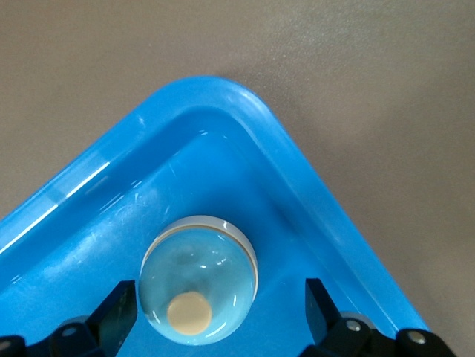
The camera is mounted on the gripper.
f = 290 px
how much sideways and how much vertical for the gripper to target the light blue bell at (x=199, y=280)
0.7 cm left; 1.9 cm up.
